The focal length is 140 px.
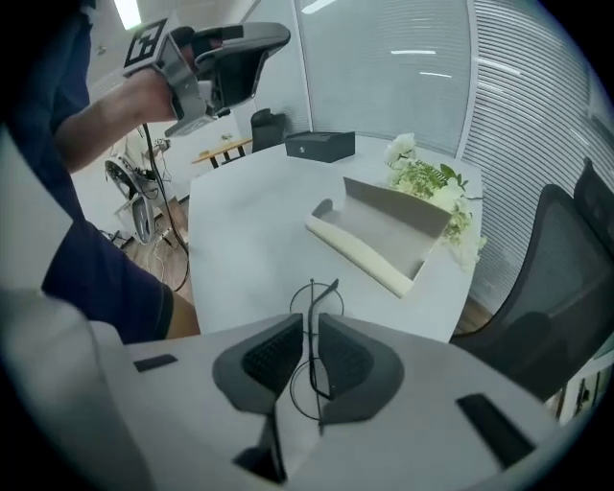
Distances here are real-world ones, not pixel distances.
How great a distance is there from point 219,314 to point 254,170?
500 millimetres

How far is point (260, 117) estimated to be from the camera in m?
1.151

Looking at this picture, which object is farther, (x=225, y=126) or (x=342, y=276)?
(x=225, y=126)

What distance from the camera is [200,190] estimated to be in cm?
45.5

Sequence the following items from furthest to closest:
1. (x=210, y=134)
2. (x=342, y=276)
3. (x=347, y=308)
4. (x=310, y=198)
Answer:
(x=210, y=134) > (x=310, y=198) > (x=342, y=276) > (x=347, y=308)

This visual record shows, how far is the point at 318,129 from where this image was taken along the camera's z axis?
1.023m

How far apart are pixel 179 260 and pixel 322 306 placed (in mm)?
1875

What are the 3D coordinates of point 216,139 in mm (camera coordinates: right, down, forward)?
(-1705, -1933, 2054)

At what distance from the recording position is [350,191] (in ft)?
0.760

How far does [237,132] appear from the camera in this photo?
218.6 centimetres

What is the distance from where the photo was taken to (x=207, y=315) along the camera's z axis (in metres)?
0.149

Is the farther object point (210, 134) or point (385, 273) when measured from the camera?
point (210, 134)

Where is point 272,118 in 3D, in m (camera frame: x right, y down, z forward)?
(-0.362, -1.267, 1.164)

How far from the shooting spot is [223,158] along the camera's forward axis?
2041 millimetres

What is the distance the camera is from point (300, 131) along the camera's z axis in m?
1.167

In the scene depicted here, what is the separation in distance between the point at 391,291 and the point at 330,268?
0.247 feet

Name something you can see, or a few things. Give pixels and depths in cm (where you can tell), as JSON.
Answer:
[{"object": "thin wire-framed glasses", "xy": [313, 305]}, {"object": "case", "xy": [376, 235], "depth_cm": 19.5}]

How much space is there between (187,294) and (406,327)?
1505 millimetres
